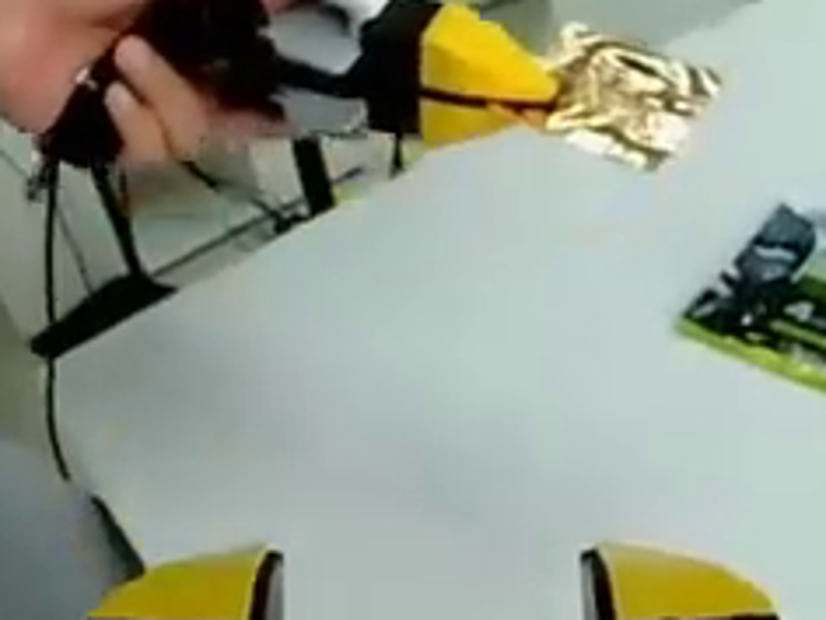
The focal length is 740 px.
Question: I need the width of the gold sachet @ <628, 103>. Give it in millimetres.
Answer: Close to 47 millimetres.

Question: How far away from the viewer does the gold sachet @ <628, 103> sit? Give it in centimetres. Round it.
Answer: That's 24 centimetres.

